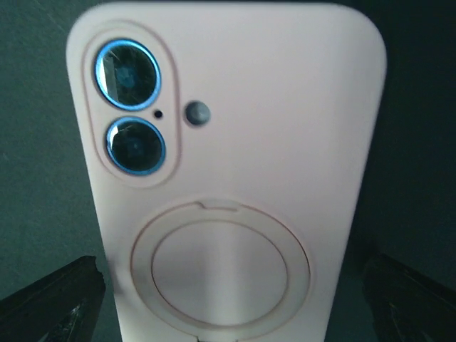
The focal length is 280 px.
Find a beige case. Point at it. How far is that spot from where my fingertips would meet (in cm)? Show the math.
Where the fingertips would meet: pixel (233, 268), depth ≈ 9.6 cm
Beige case: pixel (225, 242), depth ≈ 8.3 cm
Ahead = object depth − fingertip depth = 8.3 − 9.6 = -1.3 cm
Right of the fingertips ≈ -0.3 cm
Down from the fingertips ≈ -1.2 cm
Straight-line distance = √(ahead² + right² + down²) = √((-1.3)² + (-0.3)² + (-1.2)²) = 1.8 cm
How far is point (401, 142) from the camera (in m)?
0.08
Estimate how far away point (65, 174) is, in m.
0.09
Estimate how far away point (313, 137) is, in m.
0.07
